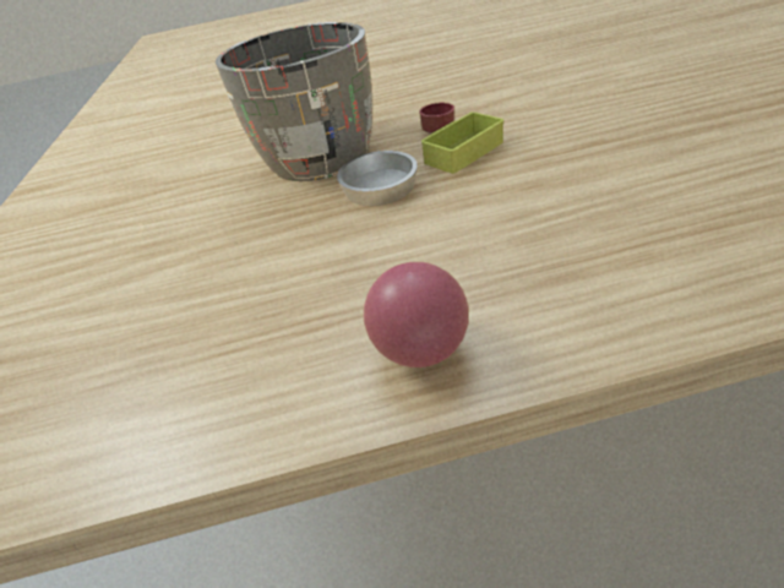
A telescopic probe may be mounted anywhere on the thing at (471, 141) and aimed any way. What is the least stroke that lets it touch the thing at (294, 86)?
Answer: 5 cm
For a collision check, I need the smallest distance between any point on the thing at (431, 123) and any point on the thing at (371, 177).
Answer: 7 cm
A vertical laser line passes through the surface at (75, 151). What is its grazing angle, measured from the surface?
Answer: 90°
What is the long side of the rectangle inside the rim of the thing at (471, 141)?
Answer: 7 cm
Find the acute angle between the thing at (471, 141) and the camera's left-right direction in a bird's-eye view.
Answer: 43°
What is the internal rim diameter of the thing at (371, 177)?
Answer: 6 cm
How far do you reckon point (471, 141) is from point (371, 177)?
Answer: 9 cm
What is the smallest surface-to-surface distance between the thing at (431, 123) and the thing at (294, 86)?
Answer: 5 cm
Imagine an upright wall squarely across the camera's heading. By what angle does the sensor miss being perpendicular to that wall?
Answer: 48°
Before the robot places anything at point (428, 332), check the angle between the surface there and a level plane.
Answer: 66°
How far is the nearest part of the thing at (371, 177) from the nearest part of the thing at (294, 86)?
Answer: 1 cm
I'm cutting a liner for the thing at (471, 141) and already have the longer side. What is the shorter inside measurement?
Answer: 3 cm
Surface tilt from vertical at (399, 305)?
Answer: 53°
